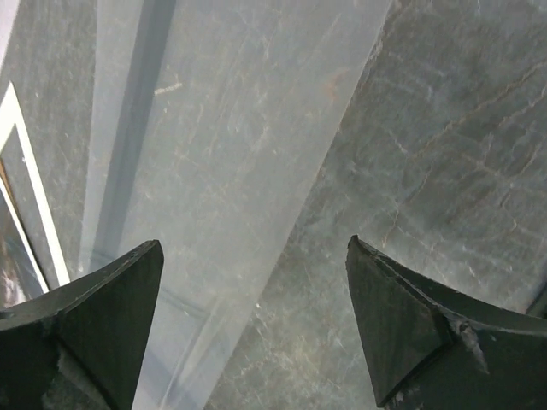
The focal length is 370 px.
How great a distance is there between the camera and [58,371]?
0.07 m

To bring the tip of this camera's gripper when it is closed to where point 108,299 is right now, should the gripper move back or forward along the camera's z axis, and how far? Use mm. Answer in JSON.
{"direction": "back", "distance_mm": 56}

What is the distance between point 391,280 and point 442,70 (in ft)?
0.41

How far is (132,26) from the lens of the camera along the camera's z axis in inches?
12.78

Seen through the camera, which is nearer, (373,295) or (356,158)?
(373,295)

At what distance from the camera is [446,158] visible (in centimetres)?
18.1

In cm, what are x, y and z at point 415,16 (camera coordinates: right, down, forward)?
(7.0, -9.3, 18.5)

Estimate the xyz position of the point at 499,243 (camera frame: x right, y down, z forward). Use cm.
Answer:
(10.2, 1.7, 17.0)

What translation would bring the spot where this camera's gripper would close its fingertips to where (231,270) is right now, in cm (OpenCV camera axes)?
(-2.3, 3.1, 12.1)

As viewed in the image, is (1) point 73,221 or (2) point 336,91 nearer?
(2) point 336,91

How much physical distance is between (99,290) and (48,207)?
0.44 m

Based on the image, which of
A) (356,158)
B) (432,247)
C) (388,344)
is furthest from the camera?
(356,158)

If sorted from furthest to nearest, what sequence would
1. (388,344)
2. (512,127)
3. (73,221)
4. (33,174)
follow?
1. (33,174)
2. (73,221)
3. (512,127)
4. (388,344)

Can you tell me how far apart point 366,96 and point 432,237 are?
0.268ft

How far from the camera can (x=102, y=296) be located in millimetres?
90

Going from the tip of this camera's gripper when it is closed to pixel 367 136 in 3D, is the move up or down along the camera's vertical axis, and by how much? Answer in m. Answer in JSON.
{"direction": "up", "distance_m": 0.055}

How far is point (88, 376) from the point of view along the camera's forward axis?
0.08m

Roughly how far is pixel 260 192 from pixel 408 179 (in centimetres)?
9.7

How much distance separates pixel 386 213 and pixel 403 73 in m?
0.07

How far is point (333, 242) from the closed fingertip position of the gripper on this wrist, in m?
0.08

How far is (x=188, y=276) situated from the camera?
11.81 inches

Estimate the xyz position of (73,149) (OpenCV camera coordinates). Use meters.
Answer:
(-0.227, -0.062, 0.406)

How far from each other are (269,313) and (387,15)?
0.19 meters

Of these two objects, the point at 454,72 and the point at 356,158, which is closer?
the point at 454,72

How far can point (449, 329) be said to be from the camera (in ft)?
0.23

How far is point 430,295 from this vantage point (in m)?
0.09

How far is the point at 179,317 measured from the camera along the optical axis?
310 millimetres
